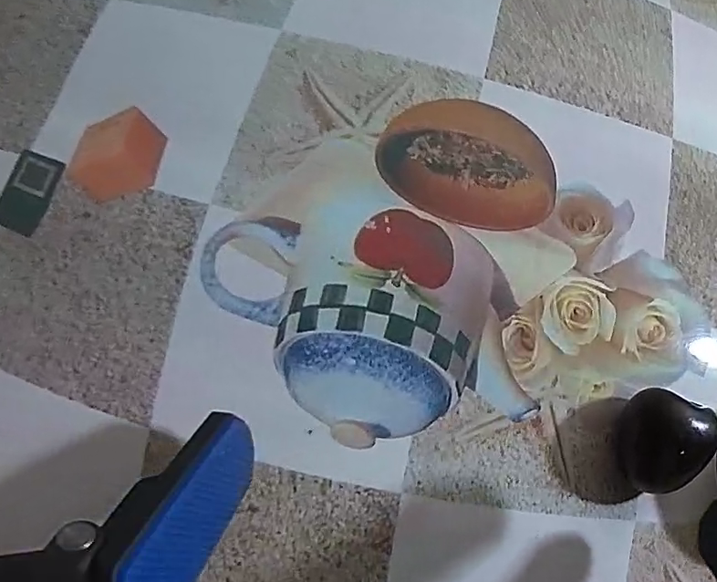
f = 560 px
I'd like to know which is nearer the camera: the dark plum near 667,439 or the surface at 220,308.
dark plum near 667,439
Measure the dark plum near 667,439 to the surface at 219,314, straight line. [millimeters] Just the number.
119
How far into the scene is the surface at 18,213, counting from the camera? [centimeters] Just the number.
14.9
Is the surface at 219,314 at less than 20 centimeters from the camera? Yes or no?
yes
